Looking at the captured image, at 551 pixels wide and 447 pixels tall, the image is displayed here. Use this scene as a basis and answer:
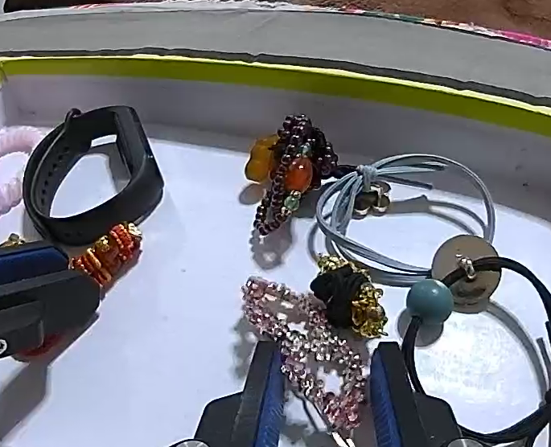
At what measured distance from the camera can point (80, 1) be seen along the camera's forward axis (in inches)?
24.50

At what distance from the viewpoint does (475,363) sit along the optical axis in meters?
0.125

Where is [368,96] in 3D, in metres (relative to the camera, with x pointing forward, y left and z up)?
(0.168, -0.032, 0.045)

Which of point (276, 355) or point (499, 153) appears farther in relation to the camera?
point (499, 153)

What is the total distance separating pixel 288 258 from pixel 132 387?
63mm

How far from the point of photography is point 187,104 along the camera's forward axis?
0.198 metres

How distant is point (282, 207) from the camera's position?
0.156 meters

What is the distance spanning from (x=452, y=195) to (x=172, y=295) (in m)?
0.101

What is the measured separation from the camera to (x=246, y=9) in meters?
0.279

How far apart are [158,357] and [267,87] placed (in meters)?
0.104

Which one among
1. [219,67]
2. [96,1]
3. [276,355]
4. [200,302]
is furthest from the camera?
[96,1]

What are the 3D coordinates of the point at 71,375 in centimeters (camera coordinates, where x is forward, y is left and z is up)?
(13.8, 6.3, -4.6)

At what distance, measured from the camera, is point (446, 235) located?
15.5 cm

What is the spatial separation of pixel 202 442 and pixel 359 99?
0.129 meters

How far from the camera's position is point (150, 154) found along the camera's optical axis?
0.173m

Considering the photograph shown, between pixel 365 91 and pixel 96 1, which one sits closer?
pixel 365 91

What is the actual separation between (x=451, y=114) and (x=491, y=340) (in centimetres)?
7.7

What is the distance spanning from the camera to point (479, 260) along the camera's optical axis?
13.3 centimetres

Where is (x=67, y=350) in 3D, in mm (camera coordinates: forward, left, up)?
(144, 67, -39)

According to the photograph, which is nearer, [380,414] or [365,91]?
[380,414]

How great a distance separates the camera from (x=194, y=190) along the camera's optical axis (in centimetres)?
18.2

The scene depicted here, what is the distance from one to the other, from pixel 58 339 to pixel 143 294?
0.106ft

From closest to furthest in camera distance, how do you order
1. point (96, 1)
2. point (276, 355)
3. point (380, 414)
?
point (380, 414), point (276, 355), point (96, 1)
